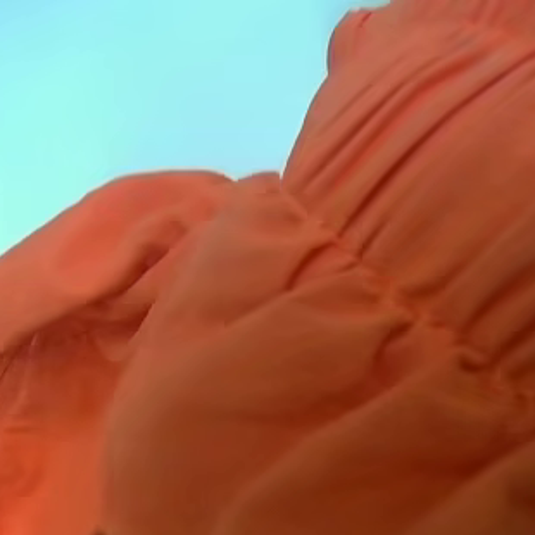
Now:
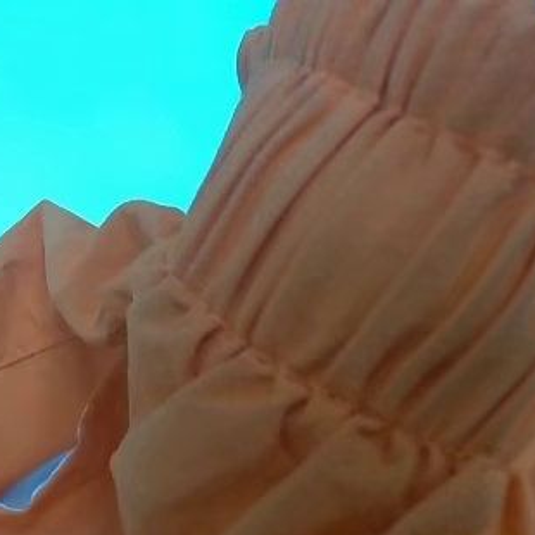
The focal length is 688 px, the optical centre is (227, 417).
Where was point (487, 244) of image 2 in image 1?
moved
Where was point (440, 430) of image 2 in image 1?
moved
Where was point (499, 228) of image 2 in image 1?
moved
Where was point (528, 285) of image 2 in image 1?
moved
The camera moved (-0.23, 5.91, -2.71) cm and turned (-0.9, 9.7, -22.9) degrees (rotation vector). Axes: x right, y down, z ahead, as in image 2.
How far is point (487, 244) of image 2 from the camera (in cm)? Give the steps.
In image 1: it moved, so can't triangulate
Depth ≈ 7.6 cm
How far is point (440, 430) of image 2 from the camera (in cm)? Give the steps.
In image 1: it moved, so can't triangulate
Depth ≈ 7.9 cm
